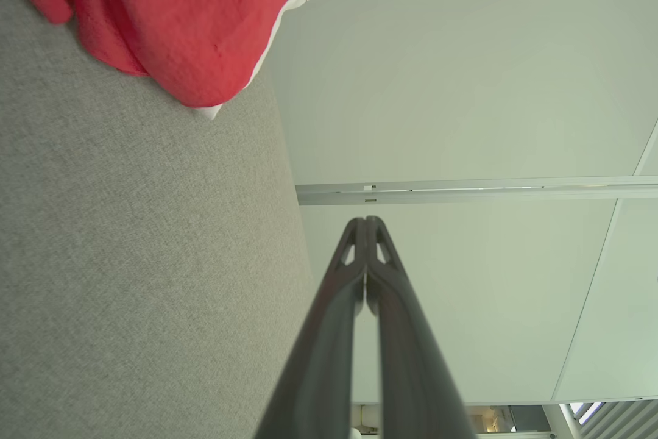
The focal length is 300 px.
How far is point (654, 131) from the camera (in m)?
0.74
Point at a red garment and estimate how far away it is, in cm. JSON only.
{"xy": [186, 41], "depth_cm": 16.2}
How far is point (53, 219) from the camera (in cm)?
13.3
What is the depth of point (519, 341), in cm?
118.1
